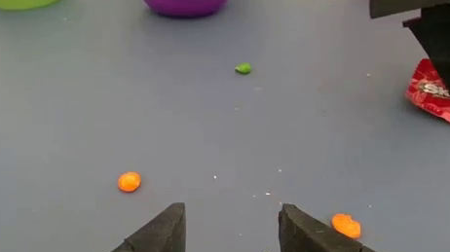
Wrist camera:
Check whether the end effector's approach axis comes within 50 mm of the orange candy located at (x=129, y=183).
no
Report the distance the orange candy located at (x=129, y=183) lies ahead of the fingertips along the gripper's heading. No need to be exact.
approximately 88 mm
